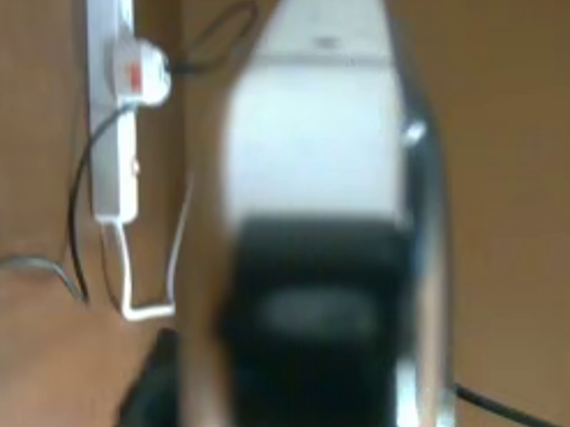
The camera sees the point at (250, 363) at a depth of 0.056 meters.
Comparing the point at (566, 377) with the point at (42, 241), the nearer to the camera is the point at (42, 241).
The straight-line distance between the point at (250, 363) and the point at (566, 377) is 1.054 meters.
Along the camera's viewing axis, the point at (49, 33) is 0.567 meters out.
